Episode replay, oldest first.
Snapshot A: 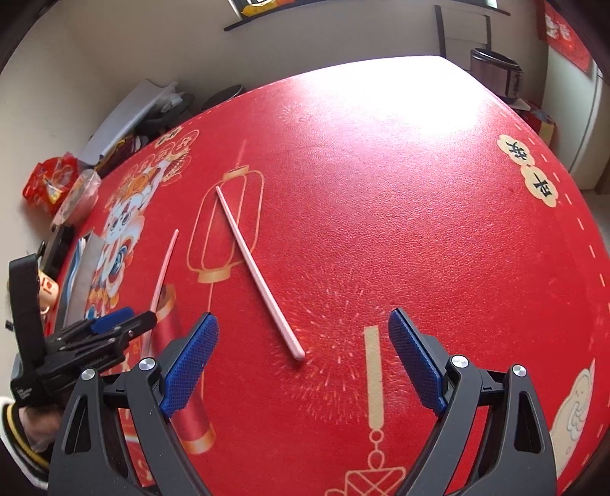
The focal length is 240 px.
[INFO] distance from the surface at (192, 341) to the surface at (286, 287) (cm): 10.1
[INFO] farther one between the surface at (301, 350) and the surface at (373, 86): surface at (373, 86)
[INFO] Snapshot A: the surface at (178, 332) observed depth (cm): 19.4
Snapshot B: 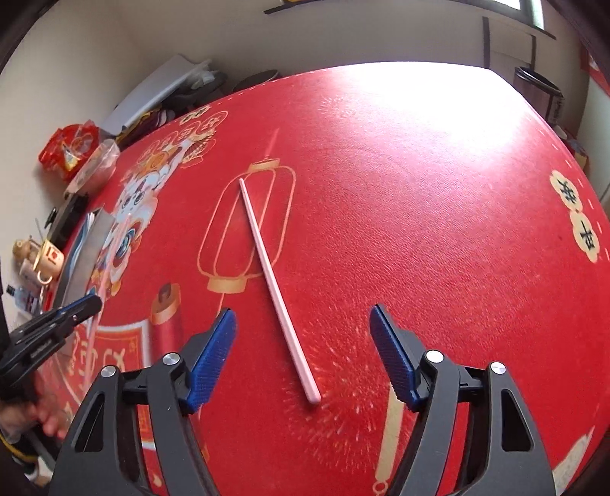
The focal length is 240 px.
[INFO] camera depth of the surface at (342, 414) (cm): 11.6
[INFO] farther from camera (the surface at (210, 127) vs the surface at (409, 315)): surface at (210, 127)
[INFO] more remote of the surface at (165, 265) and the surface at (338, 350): surface at (165, 265)
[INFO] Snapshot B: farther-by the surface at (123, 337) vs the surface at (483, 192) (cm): 4.3
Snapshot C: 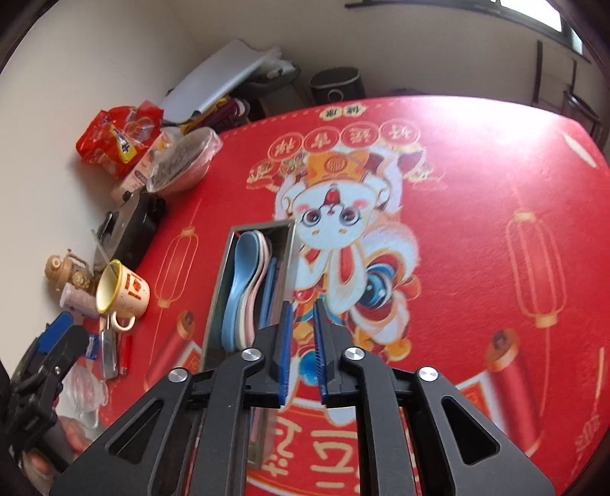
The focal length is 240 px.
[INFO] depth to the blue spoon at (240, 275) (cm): 27.8
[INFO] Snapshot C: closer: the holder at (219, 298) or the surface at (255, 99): holder at (219, 298)
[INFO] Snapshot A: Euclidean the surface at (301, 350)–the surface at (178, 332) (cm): 12.5
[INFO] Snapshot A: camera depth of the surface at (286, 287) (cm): 18.2
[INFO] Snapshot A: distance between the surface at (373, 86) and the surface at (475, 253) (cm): 31.4
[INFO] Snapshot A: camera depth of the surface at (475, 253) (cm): 14.3
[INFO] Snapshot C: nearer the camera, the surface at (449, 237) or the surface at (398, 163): surface at (449, 237)
